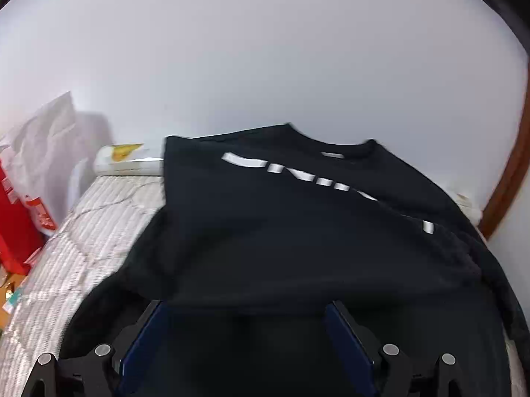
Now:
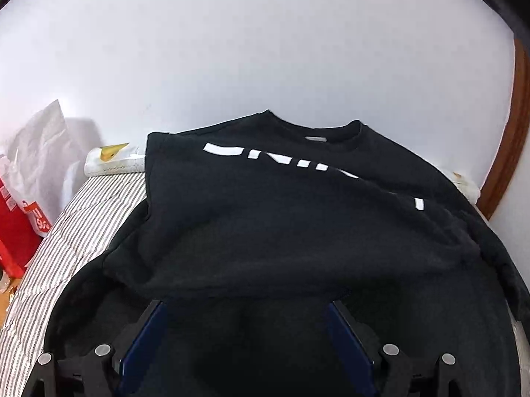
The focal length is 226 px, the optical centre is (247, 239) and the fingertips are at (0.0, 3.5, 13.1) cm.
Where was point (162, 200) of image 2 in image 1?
[181, 209]
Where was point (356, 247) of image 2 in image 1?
[369, 267]
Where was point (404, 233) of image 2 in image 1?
[411, 255]
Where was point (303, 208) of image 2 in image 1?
[321, 227]
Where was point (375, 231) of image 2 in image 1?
[387, 252]
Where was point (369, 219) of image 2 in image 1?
[382, 241]
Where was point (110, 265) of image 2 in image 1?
[129, 278]
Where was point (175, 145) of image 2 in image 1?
[195, 151]
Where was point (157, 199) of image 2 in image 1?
[176, 207]
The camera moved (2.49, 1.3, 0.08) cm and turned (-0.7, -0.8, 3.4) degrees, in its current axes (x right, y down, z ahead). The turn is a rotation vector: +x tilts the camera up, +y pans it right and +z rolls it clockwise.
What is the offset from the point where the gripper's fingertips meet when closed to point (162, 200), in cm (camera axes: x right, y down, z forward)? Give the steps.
Match in image 1: (181, 209)
Lens distortion: too large to triangulate
Depth by eye ~ 23.3 cm
Right of the camera ~ -9.3 cm
Down from the camera ~ -4.3 cm
Offset = (right, down, depth) - fingertips = (-9.3, -4.3, 23.3) - (0.0, 3.5, 13.1) = (-9.3, -7.8, 10.2) cm
Would the fingertips close on that exact spot? no
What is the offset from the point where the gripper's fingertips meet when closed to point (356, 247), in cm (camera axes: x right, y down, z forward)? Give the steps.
Match in image 1: (369, 267)
Lens distortion: too large to triangulate
Depth by eye ~ 22.2 cm
Right of the camera ~ 11.7 cm
Down from the camera ~ 0.8 cm
Offset = (right, down, depth) - fingertips = (11.7, 0.8, 22.2) - (0.0, 3.5, 13.1) = (11.7, -2.7, 9.1) cm
Would the fingertips close on that exact spot? no
